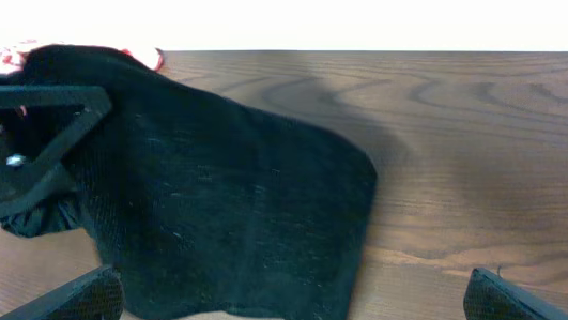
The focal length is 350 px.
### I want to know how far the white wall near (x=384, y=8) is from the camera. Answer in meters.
0.510 meters

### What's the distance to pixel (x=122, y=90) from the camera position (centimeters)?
24.1 centimeters

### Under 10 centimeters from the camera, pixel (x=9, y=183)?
no

